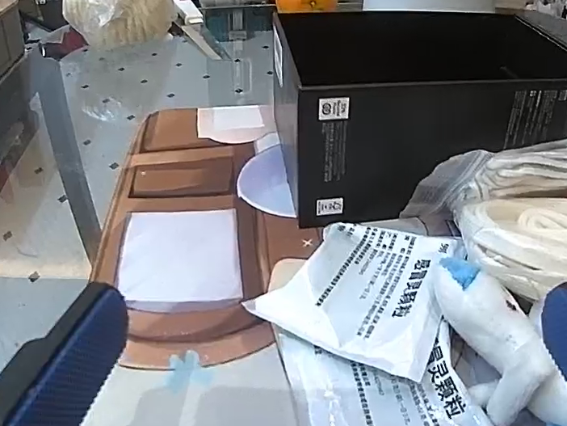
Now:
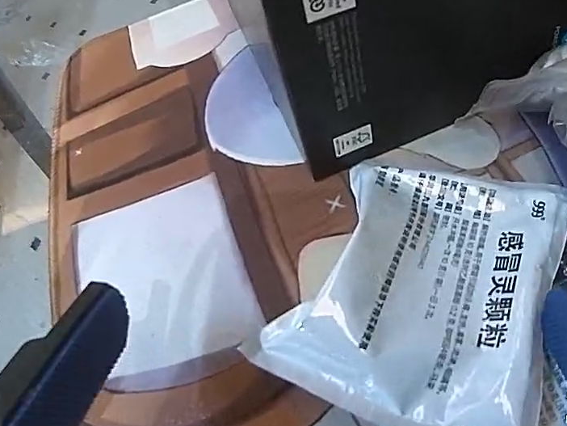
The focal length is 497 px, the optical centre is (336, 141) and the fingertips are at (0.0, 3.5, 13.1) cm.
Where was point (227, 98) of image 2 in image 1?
[256, 170]
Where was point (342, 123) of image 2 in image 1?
[324, 191]
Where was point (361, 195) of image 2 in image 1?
[325, 233]
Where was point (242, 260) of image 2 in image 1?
[238, 259]
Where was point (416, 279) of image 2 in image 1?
[356, 279]
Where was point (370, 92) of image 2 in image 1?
[346, 174]
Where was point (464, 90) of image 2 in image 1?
[410, 193]
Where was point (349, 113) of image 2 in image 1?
[330, 185]
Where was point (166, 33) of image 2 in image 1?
[224, 121]
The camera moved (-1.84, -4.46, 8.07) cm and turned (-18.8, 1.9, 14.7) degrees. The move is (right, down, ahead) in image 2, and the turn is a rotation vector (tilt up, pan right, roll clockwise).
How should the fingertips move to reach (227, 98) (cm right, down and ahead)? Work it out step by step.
Match in image 1: (256, 170)
Lens distortion: small
Without the rotation = (256, 170) rotated by (18.8, -1.9, -14.7) degrees = (225, 28)
Shift in y = 28 - 98 = -70 px
Pixels from centre = 28 - 141 = -113 px
Depth = (focal length * move down - pixels from centre * move ahead) / shift = (497 * (-4.46) - (-113) * 8.07) / (-70) = (-2216.62 - (-911.91)) / (-70) = -1304.71 / (-70) = 18.6 cm
Right of the camera = (x - centre x) * depth / focal length = (227 - 336) * 18.6 / 497 = -4.1 cm
Down from the camera = (y - centre y) * depth / focal length = (98 - 141) * 18.6 / 497 = -1.6 cm
From the fingertips = (right, down, depth) - fingertips = (-4.1, -1.6, 18.6) - (0.0, 3.5, 13.1) = (-4.1, -5.1, 5.5) cm
Would closing now pinch that exact spot? no
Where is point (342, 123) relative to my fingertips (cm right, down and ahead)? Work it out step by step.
Match in image 1: (324, 191)
Lens distortion: small
Without the rotation = (324, 191) rotated by (18.8, -1.9, -14.7) degrees = (299, 31)
Shift in y = 31 - 123 = -92 px
Pixels from centre = 31 - 141 = -110 px
Depth = (focal length * move down - pixels from centre * move ahead) / shift = (497 * (-4.46) - (-110) * 8.07) / (-92) = (-2216.62 - (-887.7)) / (-92) = -1328.92 / (-92) = 14.4 cm
Right of the camera = (x - centre x) * depth / focal length = (342 - 336) * 14.4 / 497 = 0.2 cm
Down from the camera = (y - centre y) * depth / focal length = (123 - 141) * 14.4 / 497 = -0.5 cm
From the fingertips = (right, down, depth) - fingertips = (0.2, -0.5, 14.4) - (0.0, 3.5, 13.1) = (0.2, -4.0, 1.3) cm
Would closing now pinch that exact spot? no
